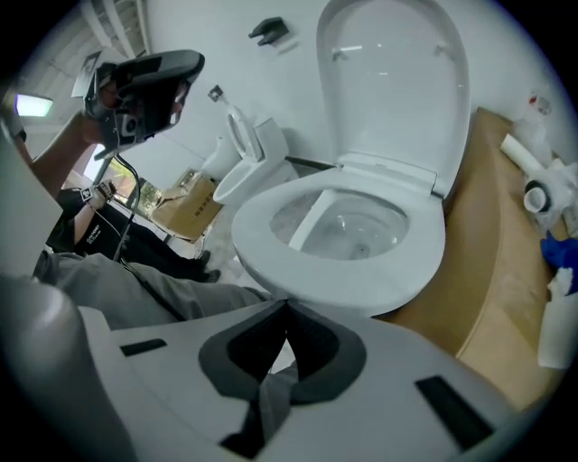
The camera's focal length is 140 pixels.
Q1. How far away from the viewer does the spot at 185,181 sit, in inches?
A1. 64 inches from the camera.

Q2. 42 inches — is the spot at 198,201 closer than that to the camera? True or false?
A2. False

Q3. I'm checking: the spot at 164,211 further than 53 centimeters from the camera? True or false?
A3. True

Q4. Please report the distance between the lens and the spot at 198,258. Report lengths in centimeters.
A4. Maybe 138 centimeters.

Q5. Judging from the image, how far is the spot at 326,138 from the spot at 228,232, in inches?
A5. Around 49 inches, point to point.

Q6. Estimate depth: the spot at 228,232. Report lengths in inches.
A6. 55 inches or so.

